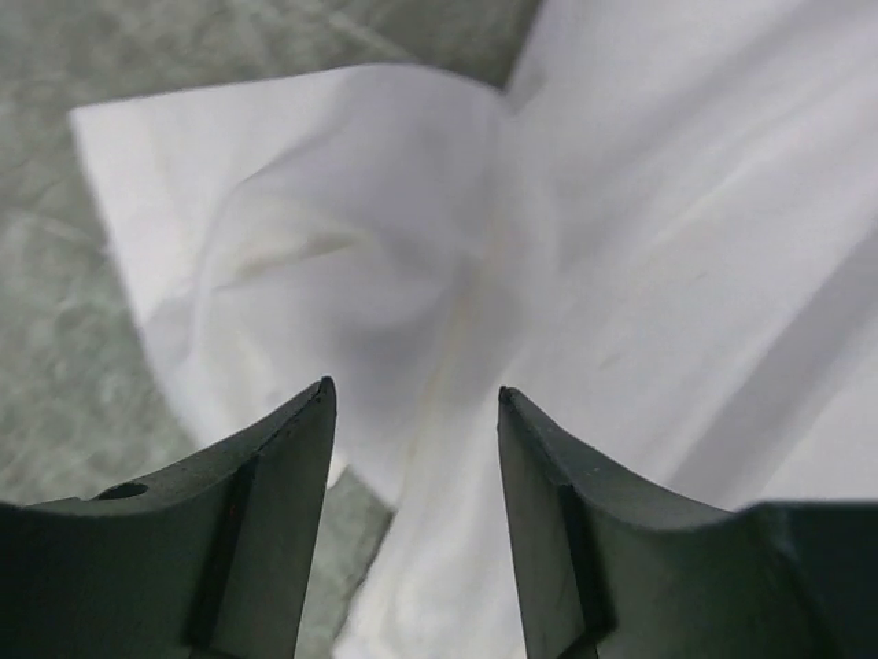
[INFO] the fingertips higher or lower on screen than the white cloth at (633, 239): lower
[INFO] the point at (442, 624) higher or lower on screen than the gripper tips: lower
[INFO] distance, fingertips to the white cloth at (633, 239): 0.11 meters
